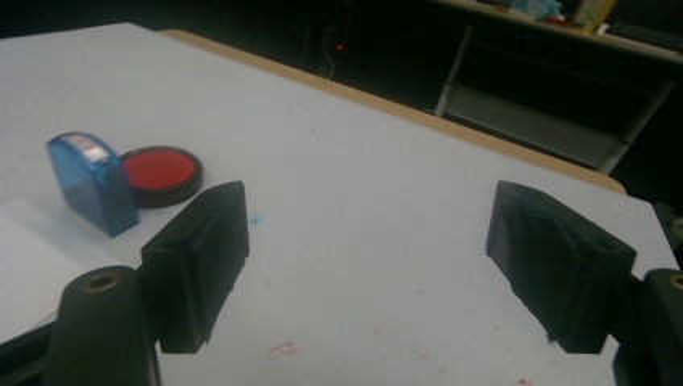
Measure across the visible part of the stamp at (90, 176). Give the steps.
Real span: about 7.0 cm
Endpoints: (72, 131), (115, 235)
Span in pixels = sqrt((115 - 72)^2 + (235 - 131)^2) = 113 px
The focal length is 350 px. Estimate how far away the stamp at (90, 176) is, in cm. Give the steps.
Distance = focal length * real span / span in pixels = 350 * 7.0 / 113 = 21.7 cm
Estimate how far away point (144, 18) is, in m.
0.984
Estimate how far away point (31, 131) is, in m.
0.306
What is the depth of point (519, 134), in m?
1.587
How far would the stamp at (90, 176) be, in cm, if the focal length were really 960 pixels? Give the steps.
Distance = focal length * real span / span in pixels = 960 * 7.0 / 113 = 59.5 cm
